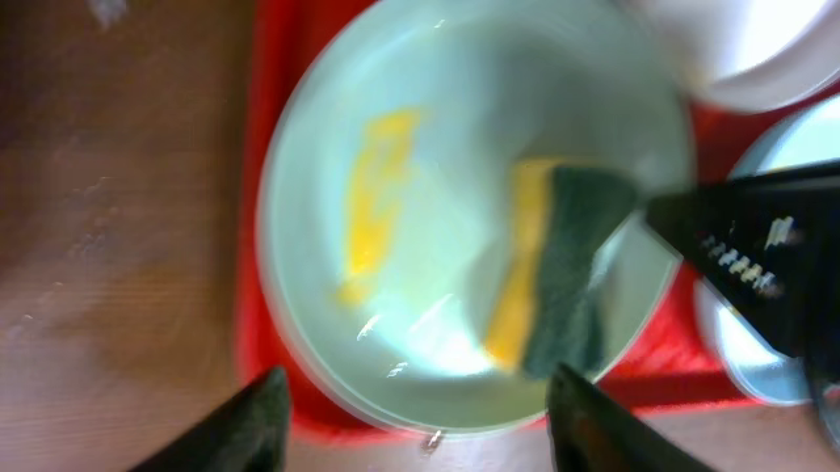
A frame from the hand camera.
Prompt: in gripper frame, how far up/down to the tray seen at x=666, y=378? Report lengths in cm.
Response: Down 11.2 centimeters

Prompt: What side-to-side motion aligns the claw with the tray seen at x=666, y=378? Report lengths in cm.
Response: Right 14.5 centimeters

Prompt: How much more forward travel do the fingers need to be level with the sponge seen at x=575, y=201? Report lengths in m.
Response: 0.085 meters

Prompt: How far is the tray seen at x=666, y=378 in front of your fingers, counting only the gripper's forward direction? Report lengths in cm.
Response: 11.7 centimeters

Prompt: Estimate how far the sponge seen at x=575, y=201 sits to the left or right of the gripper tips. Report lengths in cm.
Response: Right 6.1 centimeters

